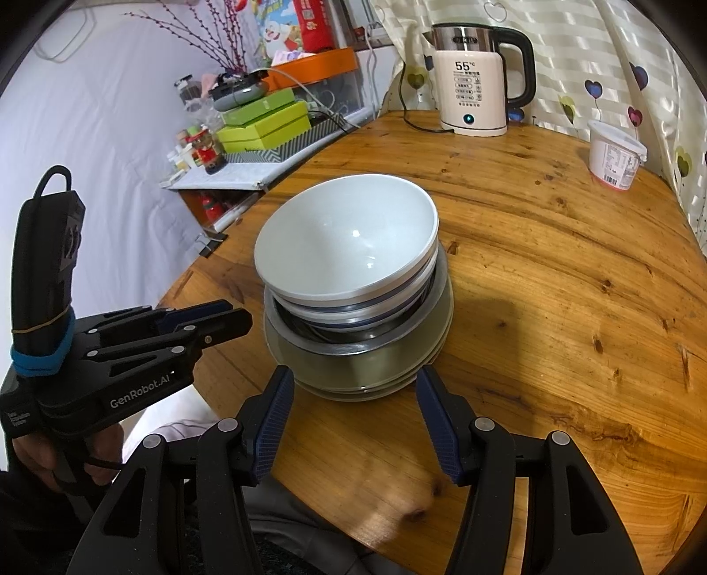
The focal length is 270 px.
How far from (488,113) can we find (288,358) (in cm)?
52.2

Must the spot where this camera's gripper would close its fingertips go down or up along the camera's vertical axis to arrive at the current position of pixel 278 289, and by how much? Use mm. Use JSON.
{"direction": "up", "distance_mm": 42}

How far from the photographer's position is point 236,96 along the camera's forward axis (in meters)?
0.46

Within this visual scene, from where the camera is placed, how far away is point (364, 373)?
164 millimetres

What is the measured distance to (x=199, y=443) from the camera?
6.4cm

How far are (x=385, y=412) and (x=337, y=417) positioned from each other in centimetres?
3.5

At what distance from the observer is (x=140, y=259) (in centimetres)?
87.2

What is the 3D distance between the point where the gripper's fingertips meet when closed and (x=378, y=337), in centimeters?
3.0

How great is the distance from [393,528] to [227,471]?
13.7cm

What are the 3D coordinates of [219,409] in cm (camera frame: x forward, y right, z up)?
(21.2, -12.2, -9.9)

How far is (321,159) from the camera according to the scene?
473 millimetres

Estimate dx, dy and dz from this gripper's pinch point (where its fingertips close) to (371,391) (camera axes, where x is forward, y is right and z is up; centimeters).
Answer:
(3.7, 1.1, -2.1)

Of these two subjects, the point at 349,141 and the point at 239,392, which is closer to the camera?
the point at 239,392

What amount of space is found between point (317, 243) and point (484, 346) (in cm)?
14.6

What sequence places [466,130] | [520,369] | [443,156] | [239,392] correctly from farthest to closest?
[466,130] → [443,156] → [239,392] → [520,369]

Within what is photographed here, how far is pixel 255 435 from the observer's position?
0.239 ft

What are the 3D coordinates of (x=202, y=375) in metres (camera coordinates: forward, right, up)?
(0.239, -0.154, -0.076)

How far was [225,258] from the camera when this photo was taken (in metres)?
0.35

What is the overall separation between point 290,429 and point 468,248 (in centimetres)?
23.0

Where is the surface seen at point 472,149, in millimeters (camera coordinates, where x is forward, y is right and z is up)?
(380, 203, 258)

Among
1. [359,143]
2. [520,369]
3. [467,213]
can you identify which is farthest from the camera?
[359,143]

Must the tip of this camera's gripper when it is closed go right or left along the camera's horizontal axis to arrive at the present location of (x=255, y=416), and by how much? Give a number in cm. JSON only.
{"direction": "left", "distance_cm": 3.4}

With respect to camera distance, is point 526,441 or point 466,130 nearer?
point 526,441

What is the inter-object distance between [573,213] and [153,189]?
1.27 meters

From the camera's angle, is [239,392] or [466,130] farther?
[466,130]

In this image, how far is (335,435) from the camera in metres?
0.18

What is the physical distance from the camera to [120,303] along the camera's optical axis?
2.766 feet
